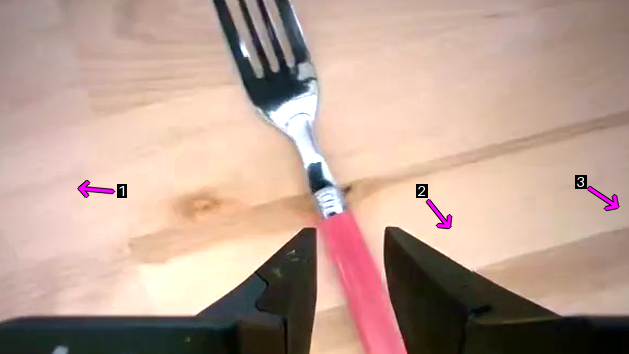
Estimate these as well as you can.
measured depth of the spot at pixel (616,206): 15.9 cm
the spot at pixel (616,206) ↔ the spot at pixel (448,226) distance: 8.0 cm
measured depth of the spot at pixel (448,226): 15.5 cm
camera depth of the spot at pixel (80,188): 14.2 cm
